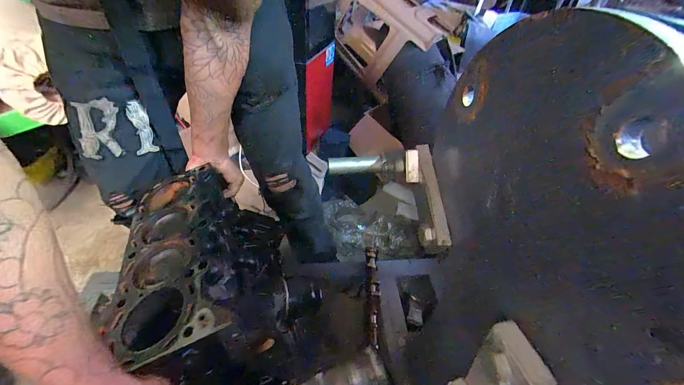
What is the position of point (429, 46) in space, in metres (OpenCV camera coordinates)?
(0.342, -0.571, 1.129)

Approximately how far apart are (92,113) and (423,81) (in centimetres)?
101.0

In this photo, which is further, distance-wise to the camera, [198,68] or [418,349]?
[418,349]

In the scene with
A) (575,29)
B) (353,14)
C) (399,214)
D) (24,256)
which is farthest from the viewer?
(353,14)

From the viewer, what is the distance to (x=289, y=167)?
0.562 meters

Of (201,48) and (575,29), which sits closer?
(575,29)

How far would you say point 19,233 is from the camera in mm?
196

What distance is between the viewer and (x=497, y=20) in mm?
2028

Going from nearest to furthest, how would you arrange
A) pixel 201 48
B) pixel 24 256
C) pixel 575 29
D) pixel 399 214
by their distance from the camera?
pixel 575 29, pixel 24 256, pixel 201 48, pixel 399 214

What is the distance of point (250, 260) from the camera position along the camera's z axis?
484 millimetres

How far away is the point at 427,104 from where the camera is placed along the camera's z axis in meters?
1.090

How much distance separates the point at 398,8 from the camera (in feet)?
3.782

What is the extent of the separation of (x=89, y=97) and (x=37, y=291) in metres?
0.344

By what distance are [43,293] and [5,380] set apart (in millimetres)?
857

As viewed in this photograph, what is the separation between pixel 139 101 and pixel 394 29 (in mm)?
1018

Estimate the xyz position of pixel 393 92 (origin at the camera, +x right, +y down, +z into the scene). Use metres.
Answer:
(0.216, -0.419, 1.210)

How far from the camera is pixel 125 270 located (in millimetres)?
379

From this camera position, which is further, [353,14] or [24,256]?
[353,14]

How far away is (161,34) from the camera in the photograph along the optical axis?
1.357ft

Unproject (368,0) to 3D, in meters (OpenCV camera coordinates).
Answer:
(0.108, -0.782, 1.178)

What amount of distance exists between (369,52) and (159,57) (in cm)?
124.8

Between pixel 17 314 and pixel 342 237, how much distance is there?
2.848 feet

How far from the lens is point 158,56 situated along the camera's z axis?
431mm
